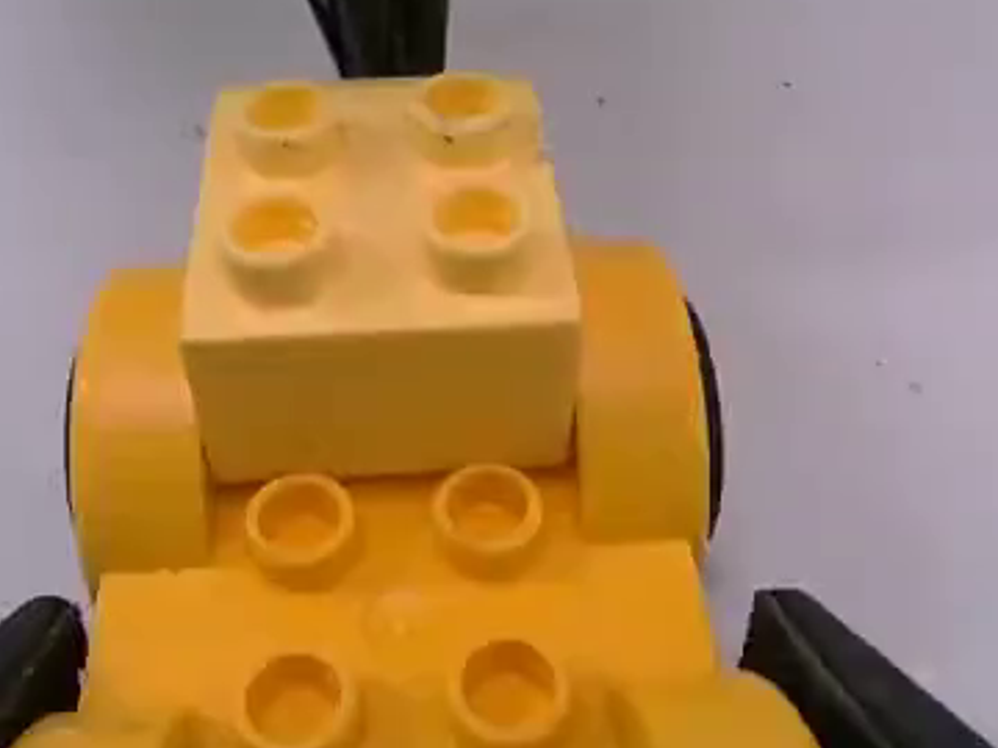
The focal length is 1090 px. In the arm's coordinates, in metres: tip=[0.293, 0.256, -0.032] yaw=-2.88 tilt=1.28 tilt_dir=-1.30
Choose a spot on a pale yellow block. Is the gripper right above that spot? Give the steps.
Pale yellow block: at (381, 403)
Spot straight below the gripper: (432, 657)
Error right in the picture ≈ -0.003 m
Error up in the picture ≈ 0.011 m
Picture right, in the arm's axes = (cos(yaw), sin(yaw)) = (cos(-2.88), sin(-2.88)) = (-0.966, -0.259)
Picture up, in the arm's axes = (-sin(yaw), cos(yaw)) = (0.259, -0.966)
Move = error right · picture right + error up · picture up = -0.003 · (-0.966, -0.259) + 0.011 · (0.259, -0.966) = (0.006, -0.010) m
Target = tip + move = (0.293, 0.256) + (0.006, -0.010) = (0.299, 0.246) m
Distance to move = √(0.006² + (-0.010)²) = 0.012 m
Lined up (within 0.02 m)? 0.012 < 0.02, so yes
